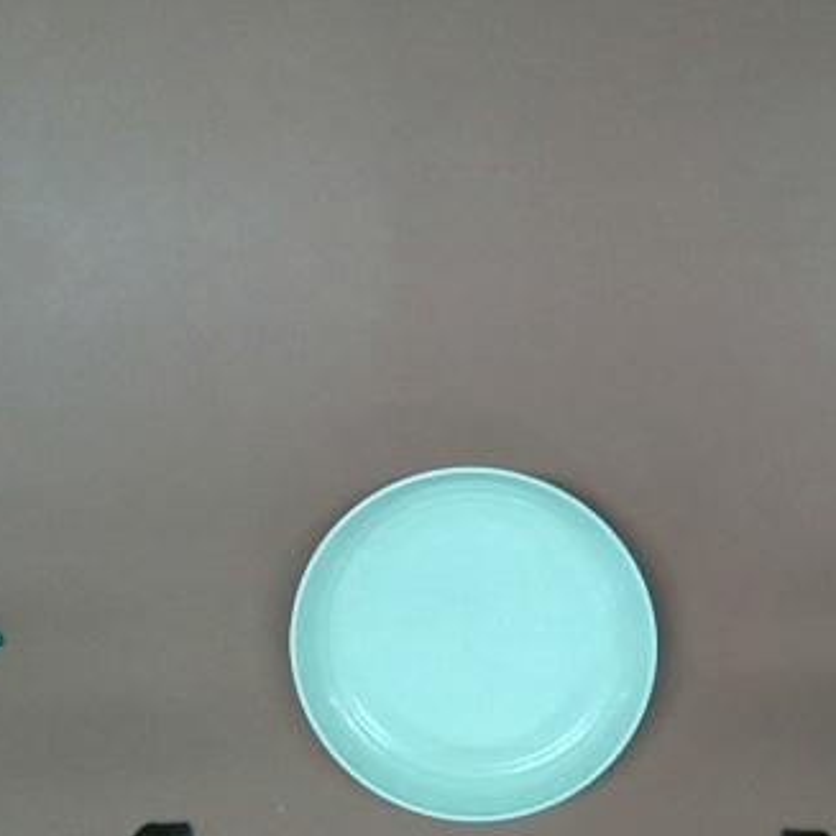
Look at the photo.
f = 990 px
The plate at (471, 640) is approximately 19.7 centimeters in width.
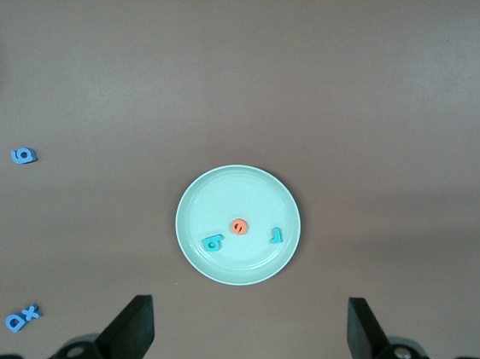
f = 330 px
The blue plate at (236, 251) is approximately 19.7 centimeters in width.
